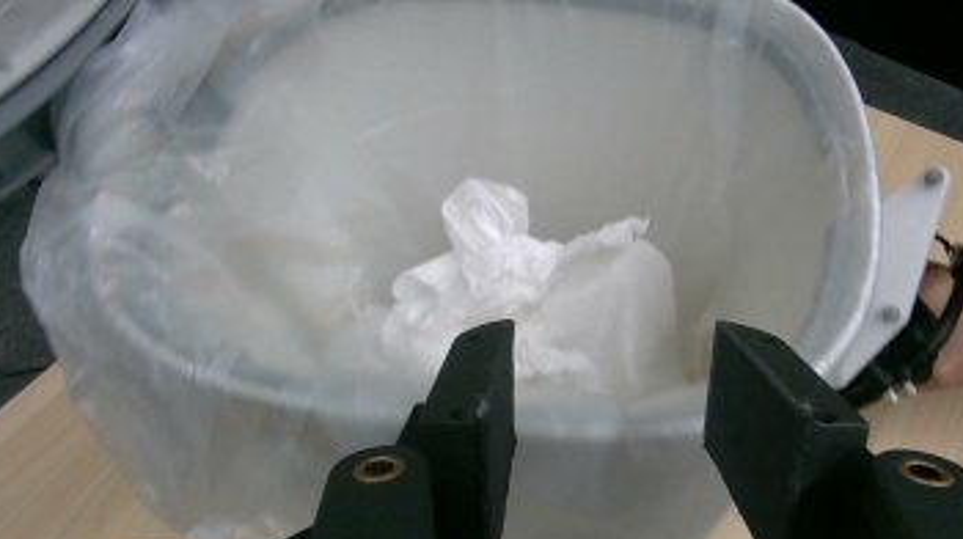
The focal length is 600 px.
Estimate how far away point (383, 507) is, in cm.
6.3
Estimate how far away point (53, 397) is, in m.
0.388
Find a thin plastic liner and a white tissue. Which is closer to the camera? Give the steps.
Thin plastic liner: pixel (276, 127), depth ≈ 20.4 cm
White tissue: pixel (584, 292), depth ≈ 25.4 cm
Compare the depths: 20.4 < 25.4
Closer to the camera: thin plastic liner
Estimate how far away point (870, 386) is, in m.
0.249
